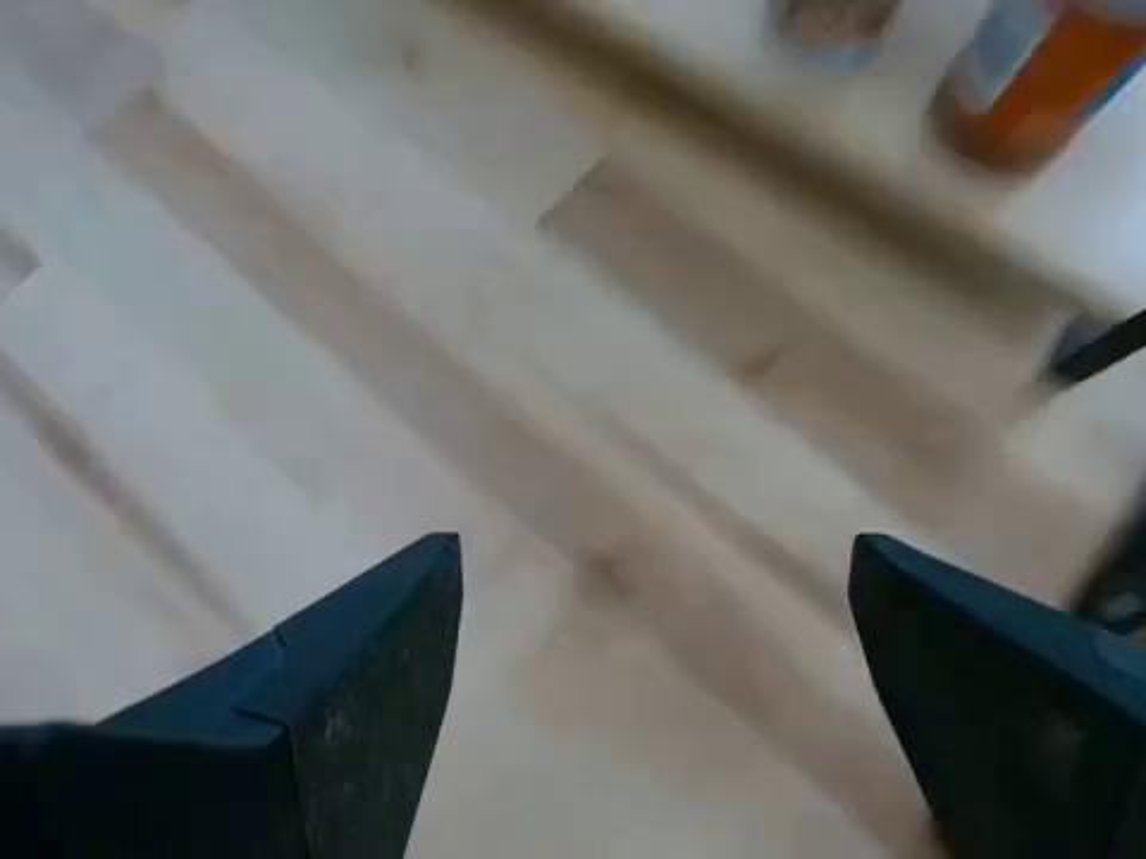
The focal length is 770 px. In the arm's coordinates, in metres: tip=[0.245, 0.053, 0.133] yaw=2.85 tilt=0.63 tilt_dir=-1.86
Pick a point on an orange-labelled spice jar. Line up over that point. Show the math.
Orange-labelled spice jar: pixel (1058, 51)
Where the gripper would land: (624, 613)
Offset right in the picture ≈ 0.113 m
Offset up in the picture ≈ 0.139 m
Picture right, in the arm's axes = (cos(yaw), sin(yaw)) = (cos(2.85), sin(2.85)) = (-0.958, 0.287)
Picture up, in the arm's axes = (-sin(yaw), cos(yaw)) = (-0.287, -0.958)
Move = offset right * picture right + offset up * picture up = 0.113 * (-0.958, 0.287) + 0.139 * (-0.287, -0.958) = (-0.148, -0.101) m
Target = tip + move = (0.245, 0.053) + (-0.148, -0.101) = (0.097, -0.048) m
Distance to move = sqrt((-0.148)^2 + (-0.101)^2) = 0.179 m
Already lined up (within 0.02 m)? 0.179 >= 0.02, so no
